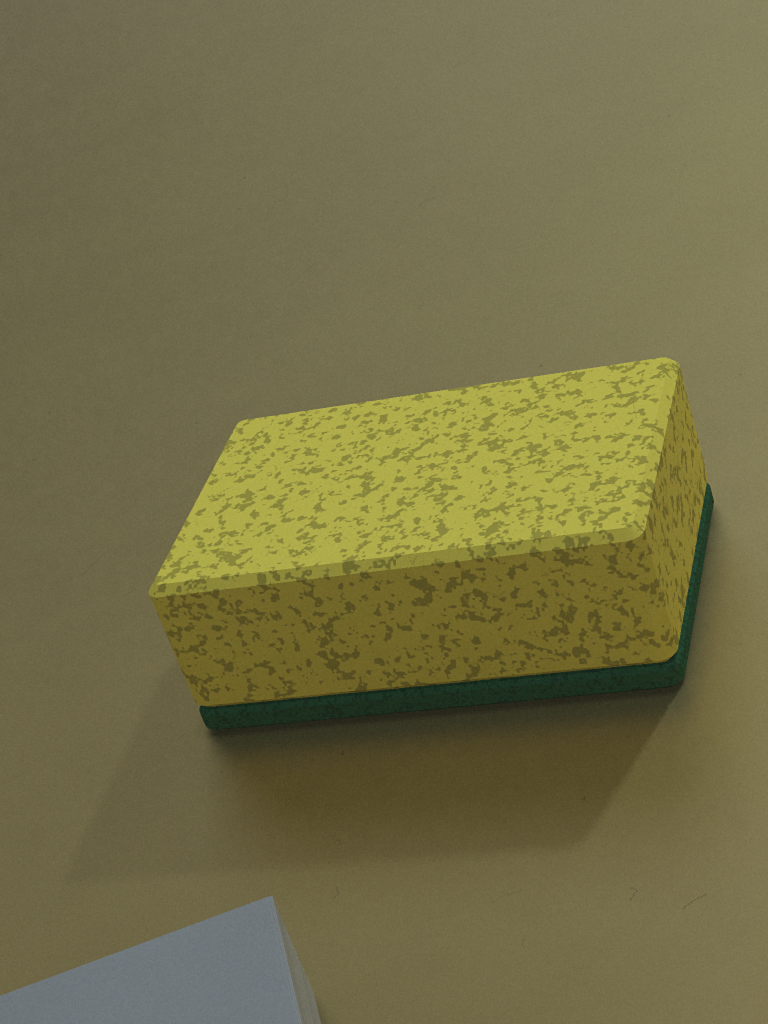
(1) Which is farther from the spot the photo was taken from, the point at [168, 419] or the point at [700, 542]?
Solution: point at [168, 419]
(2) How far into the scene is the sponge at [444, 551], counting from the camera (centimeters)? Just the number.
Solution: 43.2
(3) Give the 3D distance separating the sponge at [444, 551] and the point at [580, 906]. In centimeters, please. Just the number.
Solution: 8.2
